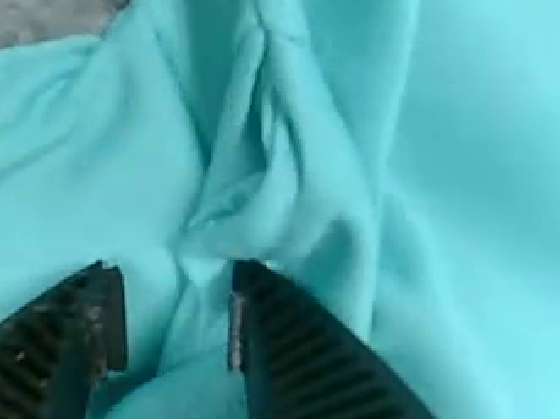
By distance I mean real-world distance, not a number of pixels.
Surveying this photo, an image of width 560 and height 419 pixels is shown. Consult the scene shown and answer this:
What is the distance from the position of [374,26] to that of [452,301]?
0.052m

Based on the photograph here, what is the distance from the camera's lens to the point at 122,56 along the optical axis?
10.8cm

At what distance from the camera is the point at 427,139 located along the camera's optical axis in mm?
126

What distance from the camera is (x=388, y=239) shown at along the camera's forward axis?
13.2 centimetres

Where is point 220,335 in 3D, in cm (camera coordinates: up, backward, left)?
(-2.1, -12.9, 1.0)

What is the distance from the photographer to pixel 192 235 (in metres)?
0.123

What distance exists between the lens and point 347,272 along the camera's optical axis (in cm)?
12.8

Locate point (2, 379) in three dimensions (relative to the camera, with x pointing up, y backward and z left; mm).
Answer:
(-22, -97, 36)

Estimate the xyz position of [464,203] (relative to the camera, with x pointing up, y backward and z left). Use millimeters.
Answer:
(1, -132, -30)

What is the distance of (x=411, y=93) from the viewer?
12.2cm

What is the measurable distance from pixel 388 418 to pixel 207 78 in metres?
0.053

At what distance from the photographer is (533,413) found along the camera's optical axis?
0.149m

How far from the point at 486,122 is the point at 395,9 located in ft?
0.087

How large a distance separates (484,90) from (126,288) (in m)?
0.064

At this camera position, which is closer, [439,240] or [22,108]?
[22,108]

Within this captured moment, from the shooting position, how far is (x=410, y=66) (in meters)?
0.120

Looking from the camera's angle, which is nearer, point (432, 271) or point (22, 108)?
point (22, 108)

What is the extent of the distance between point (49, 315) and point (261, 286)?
3.3cm

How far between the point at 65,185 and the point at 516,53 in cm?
7.1

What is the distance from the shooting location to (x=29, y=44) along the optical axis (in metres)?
0.105

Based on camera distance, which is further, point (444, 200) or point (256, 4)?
point (444, 200)
